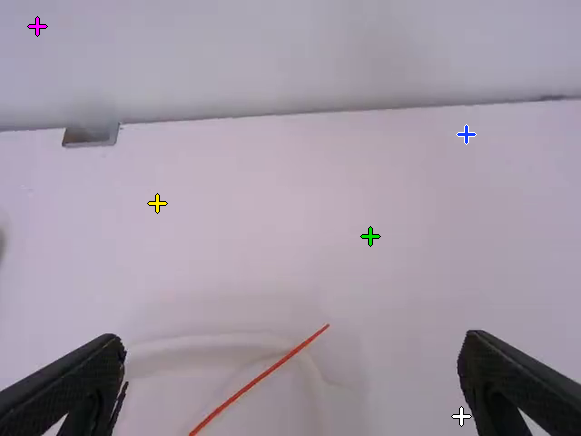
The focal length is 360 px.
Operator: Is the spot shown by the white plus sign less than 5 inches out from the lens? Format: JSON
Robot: {"result": false}
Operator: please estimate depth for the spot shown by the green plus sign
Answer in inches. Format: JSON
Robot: {"result_in": 14.1}
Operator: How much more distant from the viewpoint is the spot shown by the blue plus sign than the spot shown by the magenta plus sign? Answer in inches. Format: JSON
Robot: {"result_in": 3.0}
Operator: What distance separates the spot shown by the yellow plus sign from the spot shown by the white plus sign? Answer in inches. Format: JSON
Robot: {"result_in": 13.6}
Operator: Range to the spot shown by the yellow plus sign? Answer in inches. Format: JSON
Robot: {"result_in": 14.9}
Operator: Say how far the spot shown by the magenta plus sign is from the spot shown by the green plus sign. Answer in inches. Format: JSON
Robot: {"result_in": 15.0}
